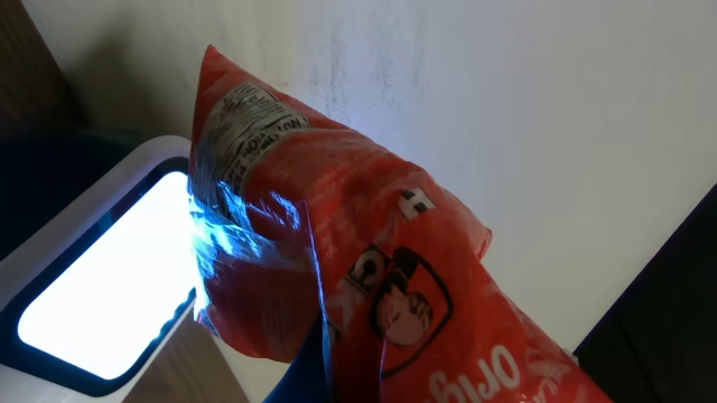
Give the depth of the red crinkled plastic snack packet at pixel (335, 258) relative to the camera. [mm] Just the number. Answer: 71
How much further from the lens than pixel (83, 350) is pixel (599, 196) (mm)? Just the number. Answer: 91
In three-dimensional space, how far apart are the white rounded-corner barcode scanner at pixel (101, 279) and the red crinkled plastic snack packet at pixel (335, 258) (mm)? Just the number. Answer: 99
Which is farther away in this picture, pixel (40, 236) or pixel (104, 373)? Answer: pixel (104, 373)
Tell me the distance from the viewpoint to pixel (646, 352). [mm] Just the number. Answer: 303
What's the 3D distance pixel (646, 352) to pixel (104, 373) (mm)? Just the number. Answer: 385
How distant is pixel (83, 350) from pixel (40, 236) (mm)? Just the number. Answer: 46
depth of the white rounded-corner barcode scanner at pixel (101, 279)
[mm] Just the number. Answer: 124
